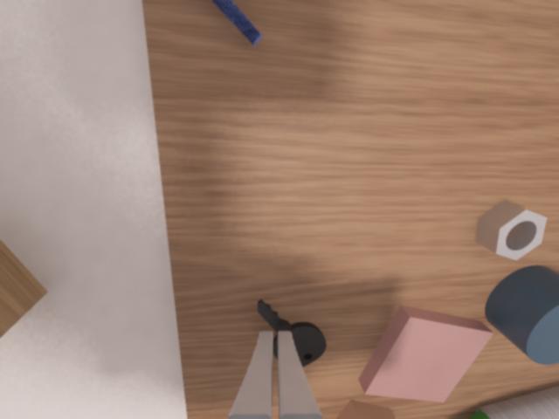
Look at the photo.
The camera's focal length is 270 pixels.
L/R offset from the gripper to the tile at <423, 354> ... 6.8 centimetres right
L/R offset from the gripper to the cylinder at <528, 312> ... 10.4 centimetres right
L/R offset from the gripper to the key at <300, 332> ... 1.1 centimetres right
L/R offset from the gripper to the bolt at <238, 20> ... 0.9 centimetres left
L/R offset from the gripper to the nut at <518, 236> ... 9.9 centimetres right
L/R offset from the gripper to the spot at pixel <389, 290> ... 5.0 centimetres right
